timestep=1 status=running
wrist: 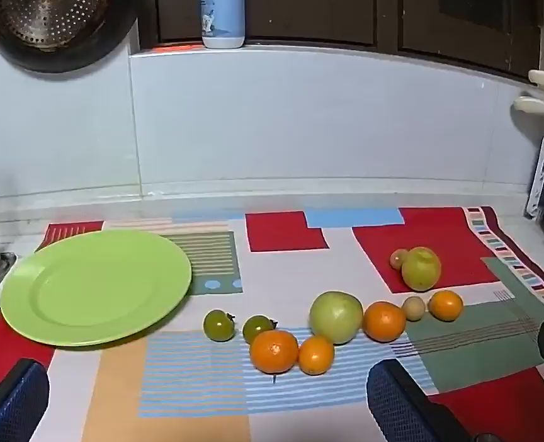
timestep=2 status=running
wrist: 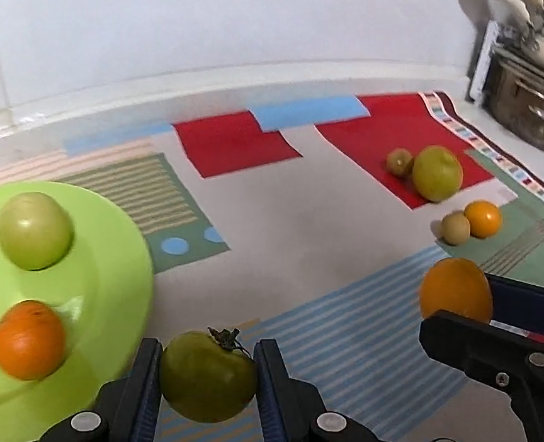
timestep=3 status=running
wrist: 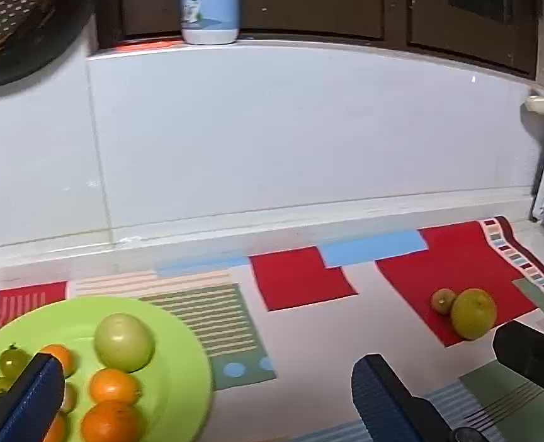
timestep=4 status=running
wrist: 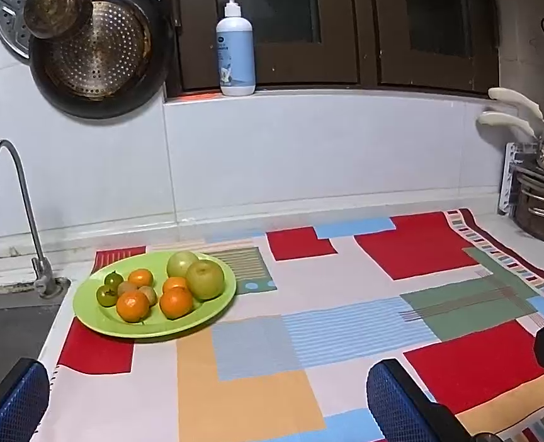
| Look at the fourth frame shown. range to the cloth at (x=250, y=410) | 0.324 m |
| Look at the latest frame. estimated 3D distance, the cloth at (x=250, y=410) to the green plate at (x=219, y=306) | 0.157 m |
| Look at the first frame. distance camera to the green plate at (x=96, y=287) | 0.402 m |
